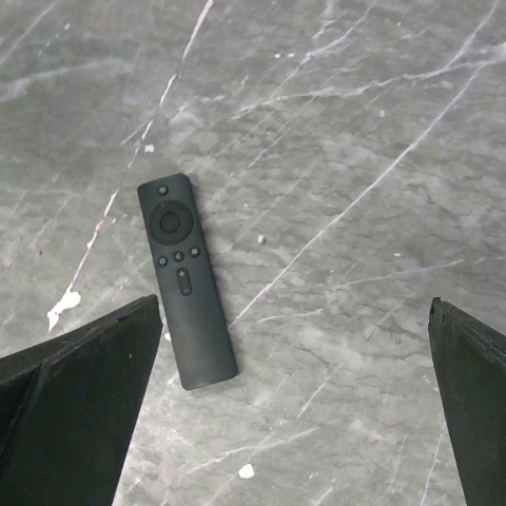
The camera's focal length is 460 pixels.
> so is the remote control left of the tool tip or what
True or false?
True.
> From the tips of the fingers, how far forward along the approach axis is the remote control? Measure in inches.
Still 3.8 inches.
